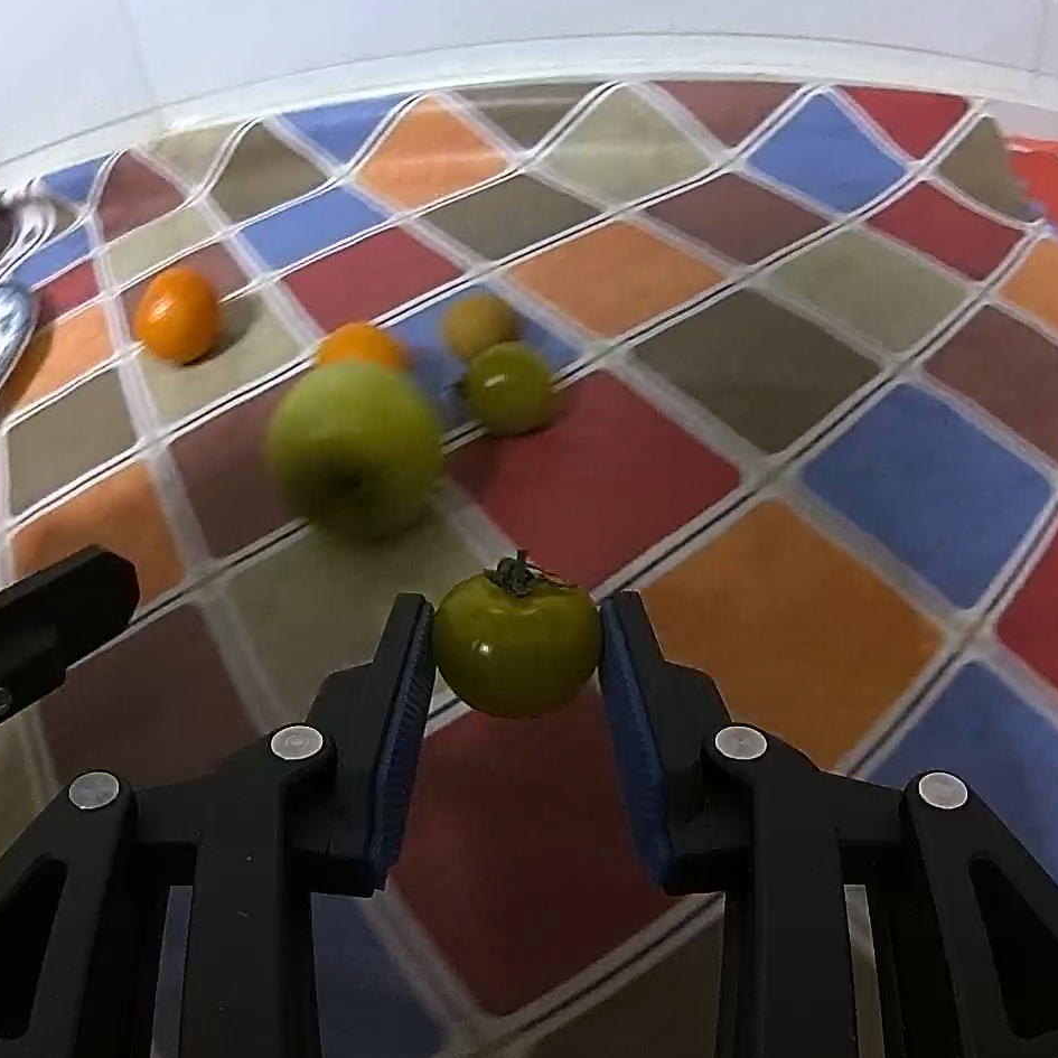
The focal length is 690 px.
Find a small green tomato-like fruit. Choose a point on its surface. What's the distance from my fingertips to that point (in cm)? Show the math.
Where the fingertips would meet: at (522, 617), depth ≈ 12.9 cm
Small green tomato-like fruit: at (515, 648), depth ≈ 10.4 cm
Forward = object depth - fingertip depth = 10.4 - 12.9 = -2.5 cm
Right of the fingertips ≈ -0.1 cm
Down from the fingertips ≈ -0.2 cm
Straight-line distance = sqrt(forward^2 + right^2 + down^2) = sqrt((-2.5)^2 + (-0.1)^2 + (-0.2)^2) = 2.5 cm
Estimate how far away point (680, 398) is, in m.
0.223
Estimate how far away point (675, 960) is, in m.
0.109
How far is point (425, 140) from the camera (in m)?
0.362
